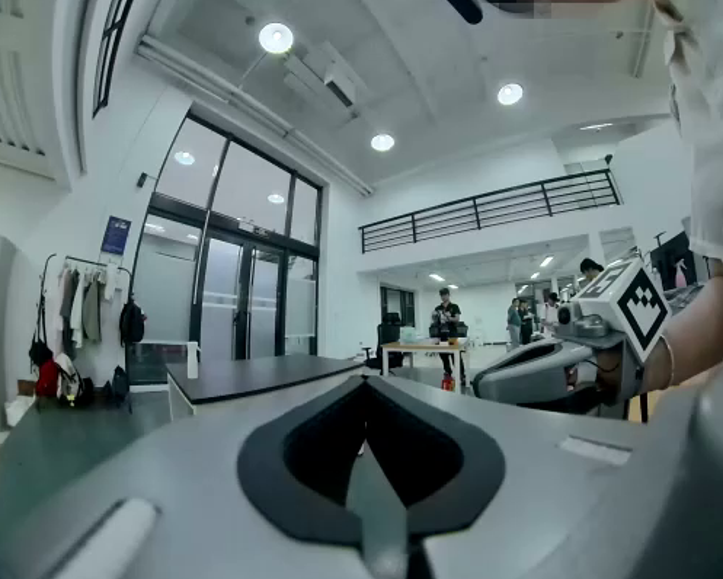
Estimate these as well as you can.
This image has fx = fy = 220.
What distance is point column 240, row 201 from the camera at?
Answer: 3.52 m.
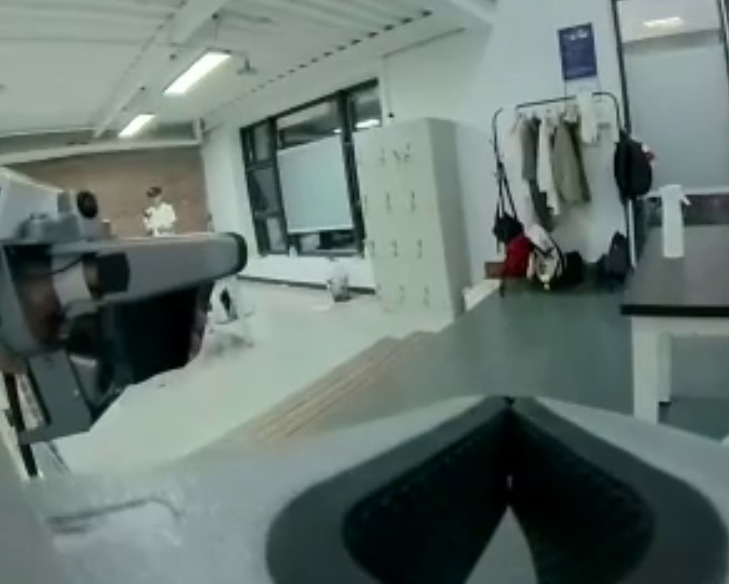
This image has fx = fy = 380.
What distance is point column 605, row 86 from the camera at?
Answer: 2.14 m.
